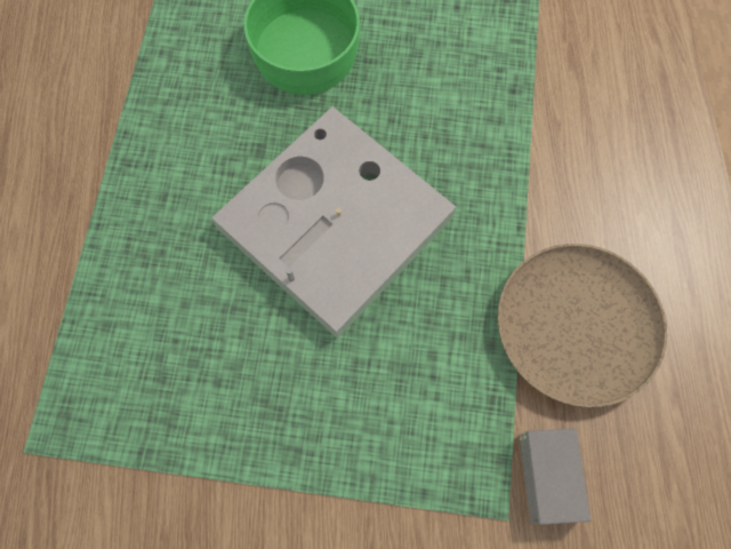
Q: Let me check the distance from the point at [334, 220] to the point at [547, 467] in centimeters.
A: ~28.1 cm.
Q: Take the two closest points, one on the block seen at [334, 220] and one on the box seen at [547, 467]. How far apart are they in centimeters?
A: ~17.4 cm.
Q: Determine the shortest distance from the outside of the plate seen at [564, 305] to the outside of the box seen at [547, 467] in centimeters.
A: ~2.0 cm.
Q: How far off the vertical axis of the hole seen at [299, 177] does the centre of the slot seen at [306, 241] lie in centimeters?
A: ~6.4 cm.
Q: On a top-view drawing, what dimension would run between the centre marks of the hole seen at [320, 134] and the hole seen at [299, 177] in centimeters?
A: ~5.0 cm.
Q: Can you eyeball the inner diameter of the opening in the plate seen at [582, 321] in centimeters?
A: ~14.4 cm.
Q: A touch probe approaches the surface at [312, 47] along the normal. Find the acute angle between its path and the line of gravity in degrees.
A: ~0 degrees.
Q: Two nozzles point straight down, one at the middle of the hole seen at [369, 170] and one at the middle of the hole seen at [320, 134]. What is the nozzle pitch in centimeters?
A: ~6.1 cm.
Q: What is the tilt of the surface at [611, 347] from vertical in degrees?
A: ~90 degrees.
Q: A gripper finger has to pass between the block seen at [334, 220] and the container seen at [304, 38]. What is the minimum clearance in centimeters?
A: ~3.2 cm.
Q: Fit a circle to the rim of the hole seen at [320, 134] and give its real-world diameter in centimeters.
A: ~1.2 cm.
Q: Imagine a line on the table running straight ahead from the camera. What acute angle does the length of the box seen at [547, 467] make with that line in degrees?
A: ~4 degrees.
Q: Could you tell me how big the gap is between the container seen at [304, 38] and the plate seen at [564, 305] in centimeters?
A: ~26.1 cm.
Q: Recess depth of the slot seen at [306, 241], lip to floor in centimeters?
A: ~0.5 cm.
